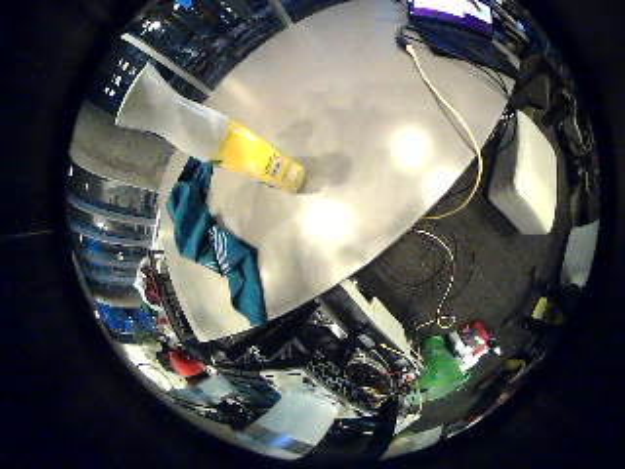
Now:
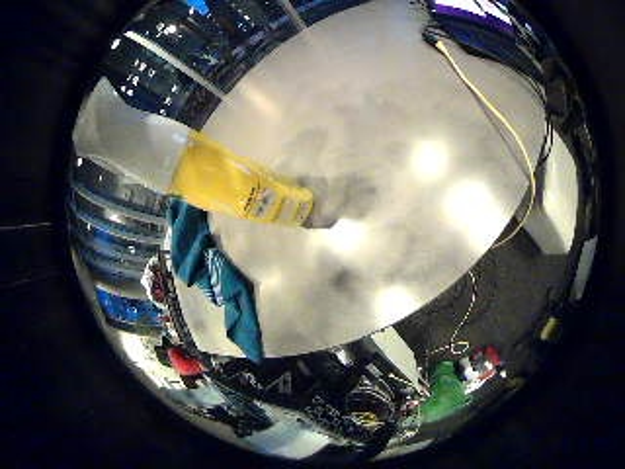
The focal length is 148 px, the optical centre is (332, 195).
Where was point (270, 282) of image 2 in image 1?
[271, 242]
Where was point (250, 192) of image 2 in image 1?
[269, 159]
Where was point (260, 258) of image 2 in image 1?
[262, 225]
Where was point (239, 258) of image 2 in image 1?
[241, 230]
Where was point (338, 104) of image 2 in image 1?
[321, 99]
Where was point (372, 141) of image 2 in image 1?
[346, 128]
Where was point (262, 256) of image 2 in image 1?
[264, 223]
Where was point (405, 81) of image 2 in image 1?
[374, 80]
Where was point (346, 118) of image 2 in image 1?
[327, 111]
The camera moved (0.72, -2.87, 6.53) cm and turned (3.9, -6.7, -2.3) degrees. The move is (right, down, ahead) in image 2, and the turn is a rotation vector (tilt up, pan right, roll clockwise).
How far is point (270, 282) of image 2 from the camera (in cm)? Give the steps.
Match in image 1: (271, 242)
Lens distortion: too large to triangulate
Depth ~ 18.5 cm
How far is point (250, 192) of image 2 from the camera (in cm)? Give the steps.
Match in image 1: (269, 159)
Lens distortion: small
Without the rotation = (269, 159) rotated by (-3.9, 6.7, 2.3) degrees = (290, 169)
Disparity in x = 290 - 250 = 40 px
Pixels from centre = 290 - 332 = -42 px
Depth = (focal length * move right - pixels from centre * move ahead) / disparity = (148 * 0.72 - (-42) * 6.53) / 40 = (106.56 - (-274.26)) / 40 = 380.82 / 40 = 9.5 cm
